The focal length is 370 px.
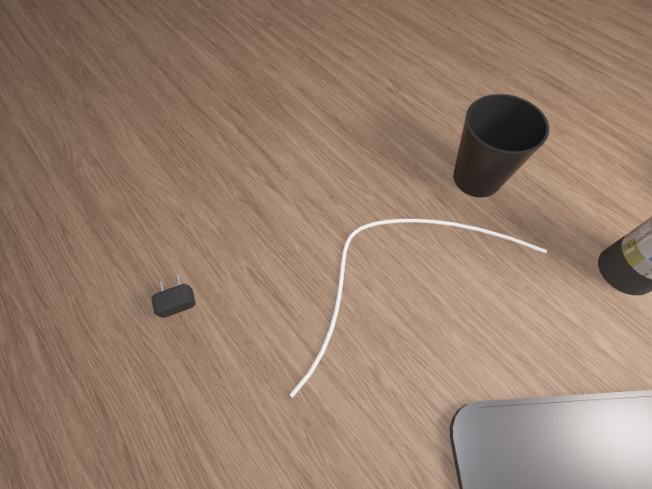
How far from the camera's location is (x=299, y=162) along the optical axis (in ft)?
1.64

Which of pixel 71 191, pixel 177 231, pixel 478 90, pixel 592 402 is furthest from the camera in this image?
pixel 478 90

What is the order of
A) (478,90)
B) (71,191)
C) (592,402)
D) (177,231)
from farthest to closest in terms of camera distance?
1. (478,90)
2. (71,191)
3. (177,231)
4. (592,402)

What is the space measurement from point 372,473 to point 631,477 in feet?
0.74

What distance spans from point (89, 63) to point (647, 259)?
2.625 feet

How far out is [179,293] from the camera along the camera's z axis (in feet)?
1.29

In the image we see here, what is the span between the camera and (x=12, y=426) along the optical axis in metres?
0.36

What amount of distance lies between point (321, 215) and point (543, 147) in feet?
1.04

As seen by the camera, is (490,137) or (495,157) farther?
(490,137)

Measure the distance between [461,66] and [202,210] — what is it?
1.471 ft

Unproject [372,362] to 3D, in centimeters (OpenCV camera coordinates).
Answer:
(4.7, 12.0, 37.8)

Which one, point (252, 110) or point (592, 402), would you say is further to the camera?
point (252, 110)

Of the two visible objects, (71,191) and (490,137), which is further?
(71,191)

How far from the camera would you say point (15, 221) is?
1.539 ft

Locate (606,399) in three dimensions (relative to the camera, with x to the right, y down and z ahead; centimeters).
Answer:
(26.6, 14.7, 35.3)

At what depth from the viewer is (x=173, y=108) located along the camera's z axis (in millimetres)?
554

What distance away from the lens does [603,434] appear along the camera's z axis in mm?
340

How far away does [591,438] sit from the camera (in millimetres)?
339

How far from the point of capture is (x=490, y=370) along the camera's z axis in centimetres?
37.2

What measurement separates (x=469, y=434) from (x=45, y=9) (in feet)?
3.11

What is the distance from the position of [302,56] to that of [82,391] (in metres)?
0.54

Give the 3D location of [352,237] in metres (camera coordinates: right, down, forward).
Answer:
(0.031, -0.008, 0.442)

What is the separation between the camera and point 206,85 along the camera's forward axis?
0.57m
